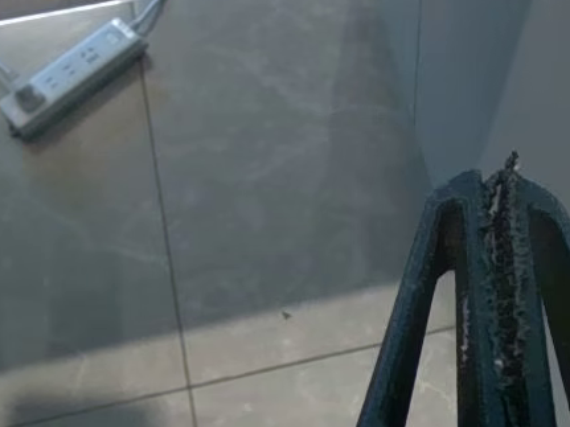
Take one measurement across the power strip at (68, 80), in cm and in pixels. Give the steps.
True size ≈ 20.1 cm
Edges: (9, 125), (133, 32)
Apparent size = √((133 - 9)² + (125 - 32)²) = 155 px
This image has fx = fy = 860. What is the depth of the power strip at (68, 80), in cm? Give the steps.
Distance from the camera = focal length × true size / apparent size = 860 × 20.1 / 155 = 111.5 cm
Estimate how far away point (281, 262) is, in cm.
107.0
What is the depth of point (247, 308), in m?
1.045
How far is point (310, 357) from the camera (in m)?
1.030
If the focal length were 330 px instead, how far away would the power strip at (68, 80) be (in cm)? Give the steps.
Distance from the camera = focal length × true size / apparent size = 330 × 20.1 / 155 = 42.8 cm
